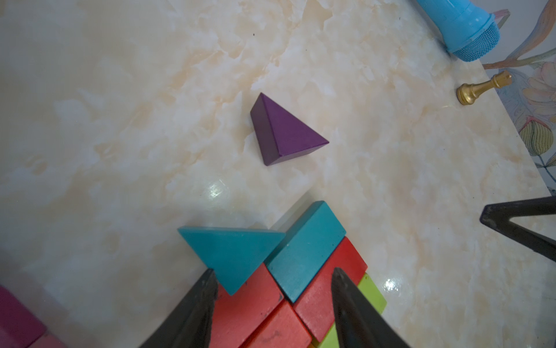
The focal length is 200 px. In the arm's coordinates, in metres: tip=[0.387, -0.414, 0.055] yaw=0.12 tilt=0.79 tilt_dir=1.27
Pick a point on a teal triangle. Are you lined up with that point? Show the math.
Teal triangle: pixel (232, 256)
Spot straight below the gripper: (259, 268)
Gap right in the picture ≈ -0.019 m
Gap up in the picture ≈ 0.009 m
Picture right, in the arm's axes = (cos(yaw), sin(yaw)) = (cos(0.12), sin(0.12)) = (0.993, 0.120)
Picture up, in the arm's axes = (-sin(yaw), cos(yaw)) = (-0.120, 0.993)
Move = gap right · picture right + gap up · picture up = -0.019 · (0.993, 0.120) + 0.009 · (-0.120, 0.993) = (-0.020, 0.007) m
Target = tip + move = (0.387, -0.414) + (-0.020, 0.007) = (0.367, -0.407) m
Length of the move = √((-0.020)² + 0.007²) = 0.021 m
Lined up (within 0.02 m)? 0.021 ≥ 0.02, so no
